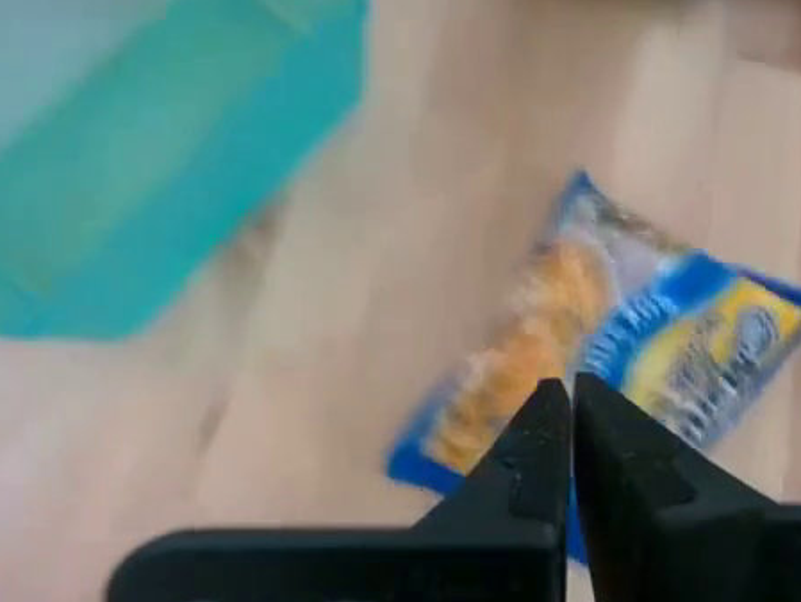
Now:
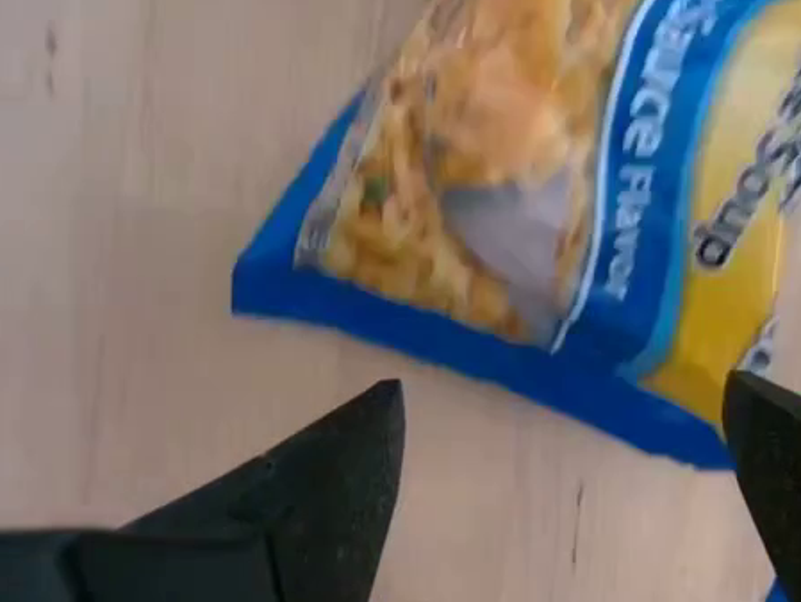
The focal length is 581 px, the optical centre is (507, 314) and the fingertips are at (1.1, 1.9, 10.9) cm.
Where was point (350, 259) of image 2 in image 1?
[445, 455]
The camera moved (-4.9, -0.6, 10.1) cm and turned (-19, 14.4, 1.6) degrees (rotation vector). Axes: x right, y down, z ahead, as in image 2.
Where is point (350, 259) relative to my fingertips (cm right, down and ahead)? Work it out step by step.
Match in image 1: (445, 455)
Lens distortion: small
With the camera's turn undone = (445, 455) rotated by (19, -14.4, -1.6) degrees = (294, 265)
Parallax in x = 294 − 350 = -56 px
Pixels from centre = 294 − 507 = -213 px
Depth = (focal length × move right − pixels from centre × move ahead) / parallax = (581 × (-4.9) − (-213) × 10.1) / (-56) = (-2846.9 − (-2151.3)) / (-56) = -695.6 / (-56) = 12.4 cm
Right of the camera = (x − centre x) × depth / focal length = (350 − 507) × 12.4 / 581 = -3.4 cm
Down from the camera = (y − centre y) × depth / focal length = (259 − 314) × 12.4 / 581 = -1.2 cm
From the fingertips = (right, down, depth) − fingertips = (-3.4, -1.2, 12.4) − (1.1, 1.9, 10.9) = (-4.5, -3.1, 1.5) cm
Between the fingers? no
